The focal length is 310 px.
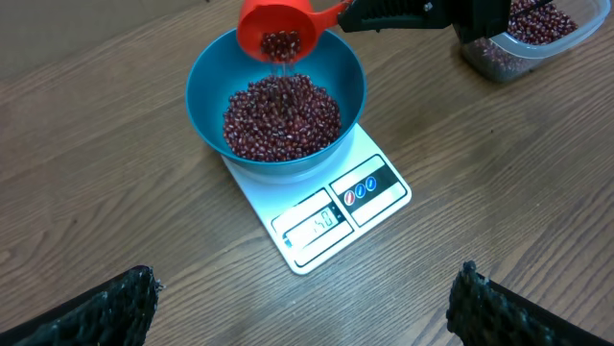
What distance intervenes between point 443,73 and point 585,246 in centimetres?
25.9

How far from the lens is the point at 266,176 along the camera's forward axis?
1.021 ft

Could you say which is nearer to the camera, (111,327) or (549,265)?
(111,327)

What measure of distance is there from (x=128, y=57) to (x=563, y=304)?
0.61 metres

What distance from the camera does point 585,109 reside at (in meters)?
0.40

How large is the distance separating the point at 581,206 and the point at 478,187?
0.11 metres

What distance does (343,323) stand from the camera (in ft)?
0.98

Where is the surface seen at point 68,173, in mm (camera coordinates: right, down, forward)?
(-287, -1, 369)

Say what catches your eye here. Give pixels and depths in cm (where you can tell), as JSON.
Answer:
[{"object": "clear plastic tub", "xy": [547, 43]}, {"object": "orange-red scoop", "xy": [279, 26], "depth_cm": 24.3}, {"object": "blue bowl", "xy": [342, 72], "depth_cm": 32.8}, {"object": "white scale", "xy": [376, 188], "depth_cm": 33.6}]

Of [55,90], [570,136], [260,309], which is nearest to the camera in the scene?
[260,309]

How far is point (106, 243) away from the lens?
0.33m

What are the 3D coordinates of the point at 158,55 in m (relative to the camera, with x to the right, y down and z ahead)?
(-0.215, -0.171, 0.446)

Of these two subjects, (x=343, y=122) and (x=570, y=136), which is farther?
(x=570, y=136)

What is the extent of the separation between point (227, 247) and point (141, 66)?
0.965 feet

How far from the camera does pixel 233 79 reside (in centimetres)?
34.7

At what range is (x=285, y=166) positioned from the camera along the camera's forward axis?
0.869 feet

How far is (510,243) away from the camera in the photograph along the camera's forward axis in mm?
328

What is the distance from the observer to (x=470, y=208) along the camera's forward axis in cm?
34.5
